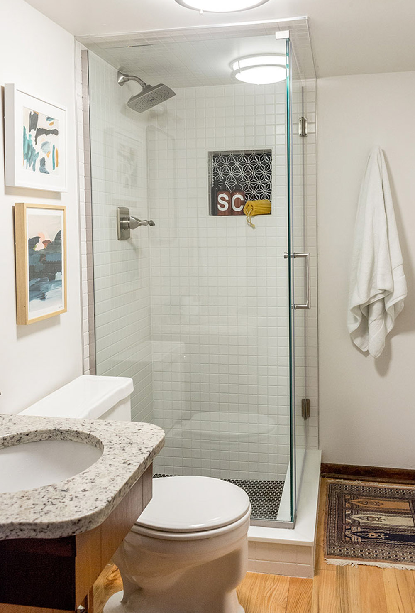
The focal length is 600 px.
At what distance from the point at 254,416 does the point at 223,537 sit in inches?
28.6

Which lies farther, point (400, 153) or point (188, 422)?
point (400, 153)

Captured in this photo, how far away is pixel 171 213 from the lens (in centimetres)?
249

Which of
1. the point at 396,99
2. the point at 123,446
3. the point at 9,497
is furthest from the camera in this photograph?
the point at 396,99

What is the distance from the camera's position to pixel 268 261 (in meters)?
2.43

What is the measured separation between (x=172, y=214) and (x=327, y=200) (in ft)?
3.68

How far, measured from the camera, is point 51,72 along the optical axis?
2.30 meters

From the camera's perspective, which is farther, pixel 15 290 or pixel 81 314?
pixel 81 314

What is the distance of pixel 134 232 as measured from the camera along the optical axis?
2549 millimetres

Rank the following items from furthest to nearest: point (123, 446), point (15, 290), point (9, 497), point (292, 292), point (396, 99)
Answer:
point (396, 99) → point (292, 292) → point (15, 290) → point (123, 446) → point (9, 497)

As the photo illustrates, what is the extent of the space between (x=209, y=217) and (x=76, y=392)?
34.3 inches

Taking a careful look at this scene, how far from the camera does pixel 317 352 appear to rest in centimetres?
334

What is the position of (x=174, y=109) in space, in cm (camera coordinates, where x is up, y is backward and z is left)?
(80, -244, 13)

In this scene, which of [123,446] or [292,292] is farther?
[292,292]

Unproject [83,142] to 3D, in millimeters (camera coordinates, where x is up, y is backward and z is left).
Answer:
(701, -2564, 531)

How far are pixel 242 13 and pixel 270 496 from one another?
6.29ft

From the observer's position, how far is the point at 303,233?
3.16 metres

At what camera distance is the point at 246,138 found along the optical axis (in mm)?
2389

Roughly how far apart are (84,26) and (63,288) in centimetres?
103

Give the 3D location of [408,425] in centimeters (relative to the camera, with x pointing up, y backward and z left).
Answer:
(-65, -328, -110)

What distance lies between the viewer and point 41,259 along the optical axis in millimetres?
2168

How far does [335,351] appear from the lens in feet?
10.9

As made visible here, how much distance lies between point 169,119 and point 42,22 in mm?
583
